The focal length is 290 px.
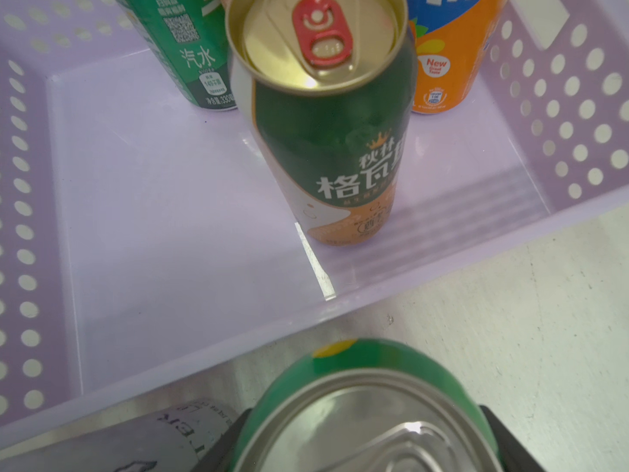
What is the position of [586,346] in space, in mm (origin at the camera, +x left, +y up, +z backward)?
(-163, -62, -151)

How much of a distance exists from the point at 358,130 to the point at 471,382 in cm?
14.9

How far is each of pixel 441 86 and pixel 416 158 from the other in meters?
0.045

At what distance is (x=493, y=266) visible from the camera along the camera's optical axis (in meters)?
0.172

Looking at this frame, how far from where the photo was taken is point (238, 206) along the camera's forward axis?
0.209 meters

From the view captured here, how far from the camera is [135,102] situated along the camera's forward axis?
248mm

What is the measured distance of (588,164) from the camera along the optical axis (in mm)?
146

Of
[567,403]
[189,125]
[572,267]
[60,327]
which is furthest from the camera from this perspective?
[189,125]

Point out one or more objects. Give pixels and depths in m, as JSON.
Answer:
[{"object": "green-and-gold can", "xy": [330, 151], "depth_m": 0.097}]

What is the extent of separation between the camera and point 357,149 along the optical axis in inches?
3.82

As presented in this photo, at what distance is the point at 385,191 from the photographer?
0.435 feet

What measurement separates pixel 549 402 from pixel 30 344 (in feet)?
0.934

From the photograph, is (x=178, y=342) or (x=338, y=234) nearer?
(x=338, y=234)

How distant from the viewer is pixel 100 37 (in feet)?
0.802

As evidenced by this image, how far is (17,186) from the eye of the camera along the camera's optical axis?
0.665 feet

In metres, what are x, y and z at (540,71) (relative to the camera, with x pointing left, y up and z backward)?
(-0.140, 0.095, -0.167)

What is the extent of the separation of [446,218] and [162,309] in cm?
19.2

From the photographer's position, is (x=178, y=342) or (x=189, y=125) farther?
(x=189, y=125)
